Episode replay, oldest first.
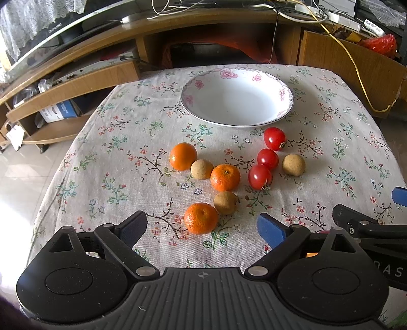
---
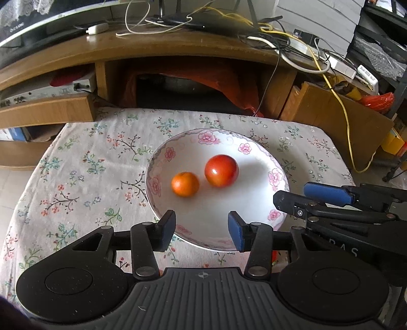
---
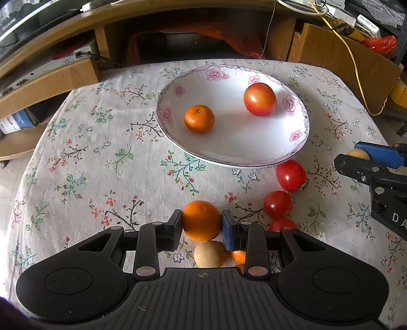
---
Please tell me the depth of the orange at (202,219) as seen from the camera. The camera is 13.7 centimeters from the orange at (202,219).
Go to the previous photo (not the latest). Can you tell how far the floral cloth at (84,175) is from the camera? That's 24.0 centimeters.
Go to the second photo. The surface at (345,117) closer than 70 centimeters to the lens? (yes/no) Yes
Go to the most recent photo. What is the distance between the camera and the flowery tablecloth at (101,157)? It's about 20.4 centimeters away.
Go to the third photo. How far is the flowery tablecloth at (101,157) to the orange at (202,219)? My estimate is 14.7 centimeters.
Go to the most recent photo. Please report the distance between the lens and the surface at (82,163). Its depth is about 19.8 centimeters.
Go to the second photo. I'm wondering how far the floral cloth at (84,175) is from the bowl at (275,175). They're about 27.9 centimeters apart.
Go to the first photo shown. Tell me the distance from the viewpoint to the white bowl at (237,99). Around 32.0 centimeters.
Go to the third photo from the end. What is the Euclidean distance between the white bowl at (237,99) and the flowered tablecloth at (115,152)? Best guess: 22.6 centimeters.
